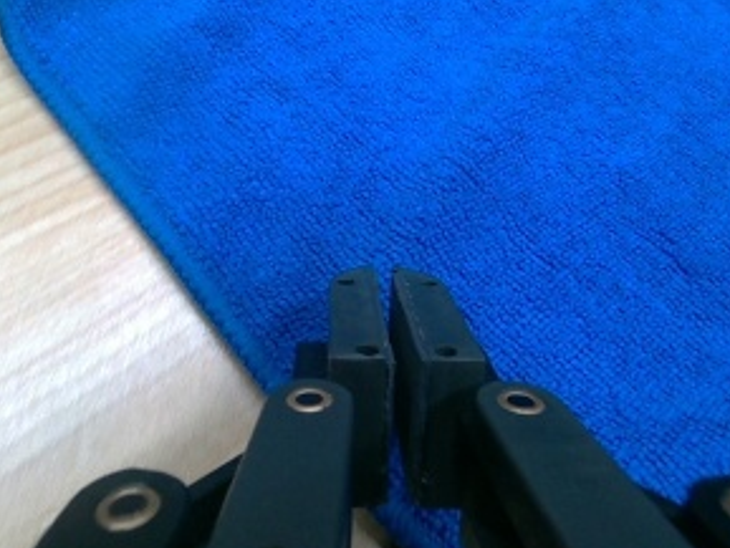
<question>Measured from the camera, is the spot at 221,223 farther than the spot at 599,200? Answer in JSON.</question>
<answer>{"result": false}</answer>
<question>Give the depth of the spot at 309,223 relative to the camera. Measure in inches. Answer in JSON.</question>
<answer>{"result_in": 5.6}</answer>
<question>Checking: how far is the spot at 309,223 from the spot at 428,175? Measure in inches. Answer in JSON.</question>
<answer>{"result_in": 1.6}</answer>
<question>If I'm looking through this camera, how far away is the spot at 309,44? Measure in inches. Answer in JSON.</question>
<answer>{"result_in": 6.7}</answer>
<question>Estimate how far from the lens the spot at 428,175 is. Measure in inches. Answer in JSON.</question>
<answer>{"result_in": 6.4}</answer>
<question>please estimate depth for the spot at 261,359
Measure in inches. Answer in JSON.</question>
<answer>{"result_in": 4.7}</answer>
